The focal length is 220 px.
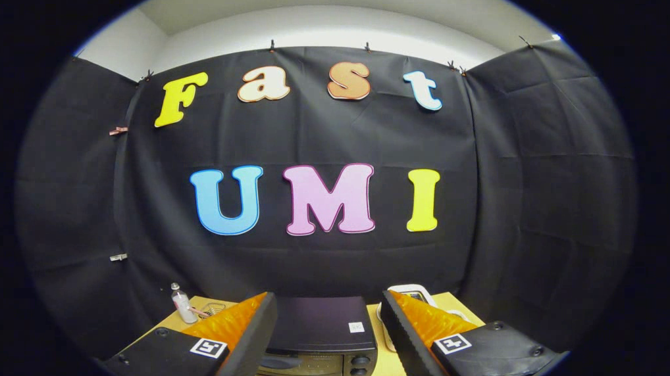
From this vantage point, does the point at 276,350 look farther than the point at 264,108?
No

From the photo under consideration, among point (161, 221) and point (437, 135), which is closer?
point (161, 221)

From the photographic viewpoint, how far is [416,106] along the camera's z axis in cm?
97.4

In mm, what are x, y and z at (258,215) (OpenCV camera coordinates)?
(-315, 126, 848)

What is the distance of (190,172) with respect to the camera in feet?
2.70

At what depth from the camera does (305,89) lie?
0.91 metres

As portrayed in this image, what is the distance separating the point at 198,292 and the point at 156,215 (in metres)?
0.48

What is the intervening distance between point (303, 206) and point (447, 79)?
1181mm

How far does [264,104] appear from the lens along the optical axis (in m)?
0.89

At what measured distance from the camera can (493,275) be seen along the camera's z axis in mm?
786

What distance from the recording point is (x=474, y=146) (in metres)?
0.99

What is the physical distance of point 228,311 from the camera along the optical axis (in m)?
0.10

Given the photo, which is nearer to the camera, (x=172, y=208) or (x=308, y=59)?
(x=172, y=208)

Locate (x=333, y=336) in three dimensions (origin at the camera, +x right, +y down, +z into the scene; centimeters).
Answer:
(0.0, 33.1, 32.4)

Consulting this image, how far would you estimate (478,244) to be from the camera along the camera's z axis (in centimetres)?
91.1

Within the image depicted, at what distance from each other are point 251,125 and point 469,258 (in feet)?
4.37

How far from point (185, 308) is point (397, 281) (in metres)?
0.90

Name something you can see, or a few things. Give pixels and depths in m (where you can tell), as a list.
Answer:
- white cap [176, 286]: 0.517 m
- black box-shaped metal toaster oven [322, 340]: 0.313 m
- wire rack [212, 309]
